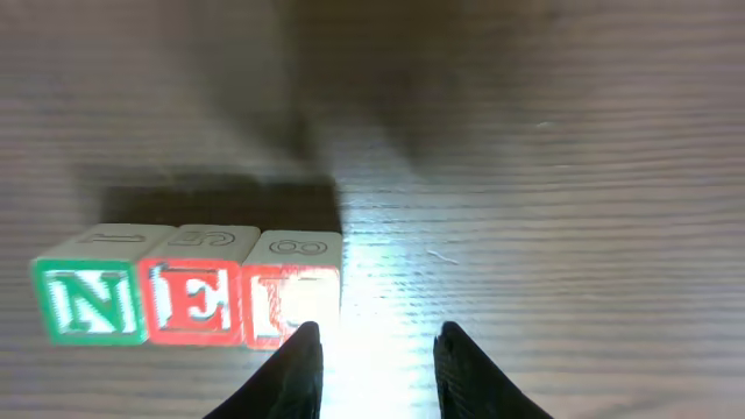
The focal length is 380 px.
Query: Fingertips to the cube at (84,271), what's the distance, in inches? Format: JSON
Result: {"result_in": 3.4}
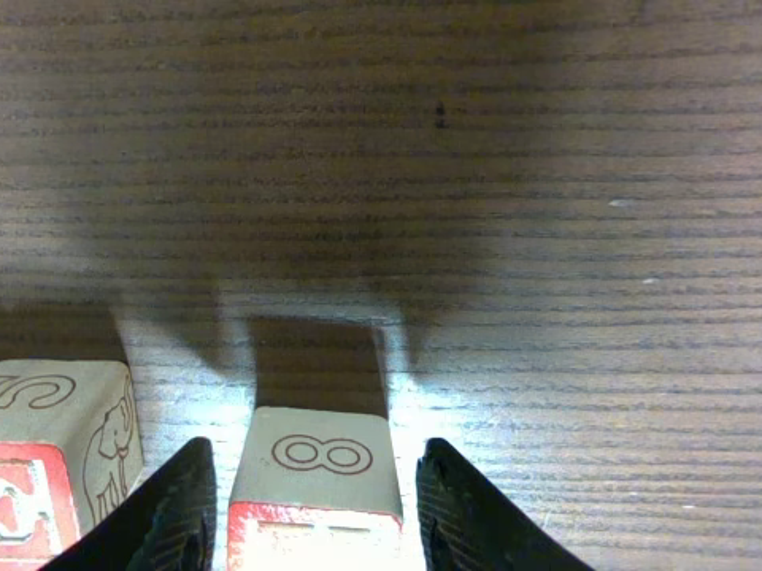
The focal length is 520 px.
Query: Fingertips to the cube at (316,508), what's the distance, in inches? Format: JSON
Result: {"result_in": 0.3}
